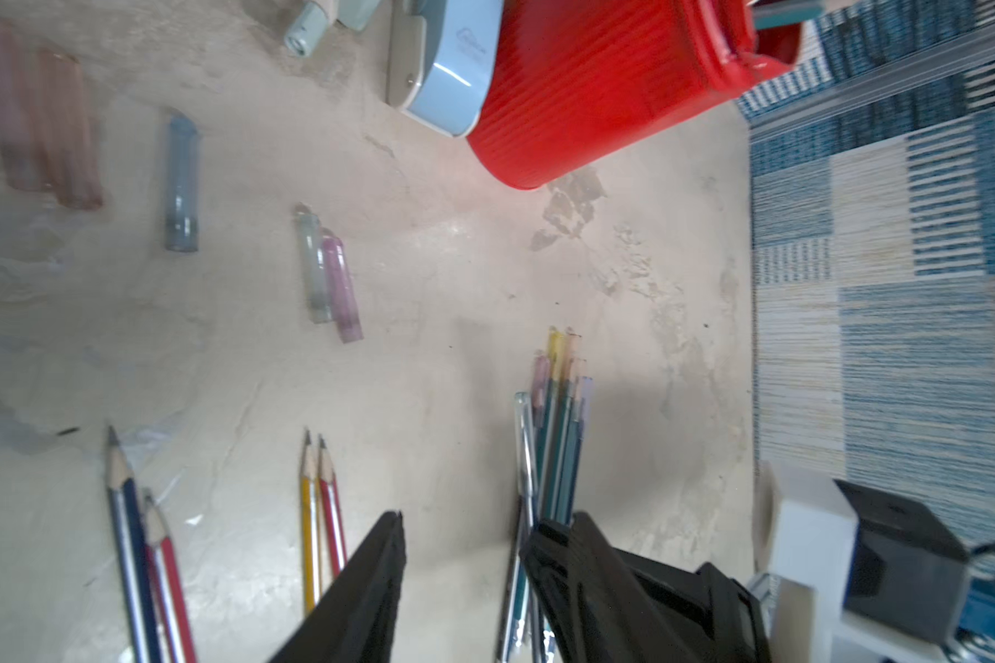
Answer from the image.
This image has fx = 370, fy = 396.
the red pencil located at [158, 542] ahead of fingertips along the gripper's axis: 2.2 cm
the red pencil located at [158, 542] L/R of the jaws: Left
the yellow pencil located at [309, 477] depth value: 16.4 cm
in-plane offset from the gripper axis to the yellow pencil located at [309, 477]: 8.0 cm to the left / 4.4 cm down
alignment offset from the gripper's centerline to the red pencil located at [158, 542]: 11.8 cm to the left / 3.7 cm down
